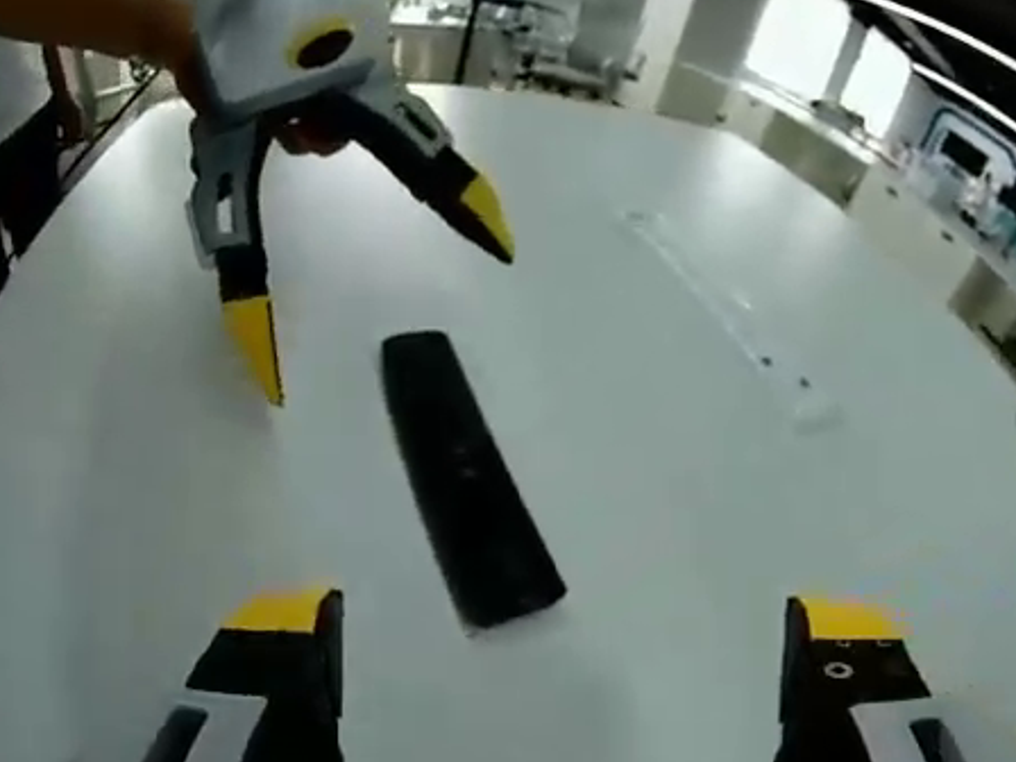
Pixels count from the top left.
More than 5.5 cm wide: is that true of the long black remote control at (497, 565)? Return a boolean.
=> False
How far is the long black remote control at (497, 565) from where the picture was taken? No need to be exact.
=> The depth is 0.17 m.
